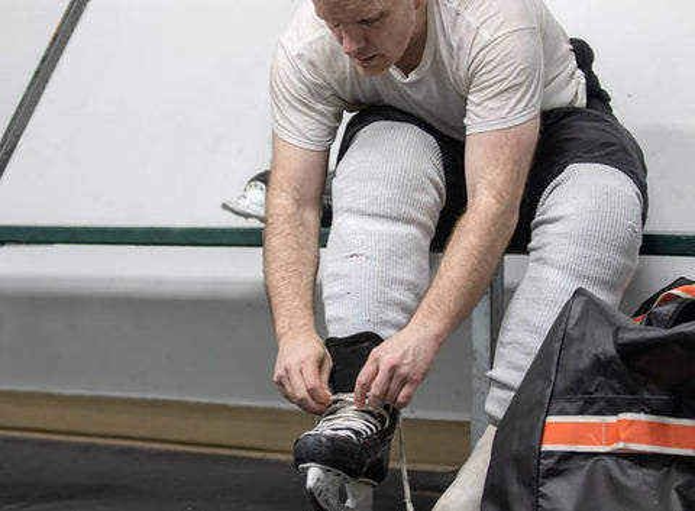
I need the width of the skate boot at column 346, row 436. Tell me briefly.

I'd say 0.13 meters.

will need to grip the white sock at column 566, row 262, how wide is it
Tell me briefly.

It measures about 0.16 meters.

Please determine how far apart the short sleeve at column 301, row 103 and the lace being tied at column 364, row 426 are. Tell me briefly.

I get 0.69 meters.

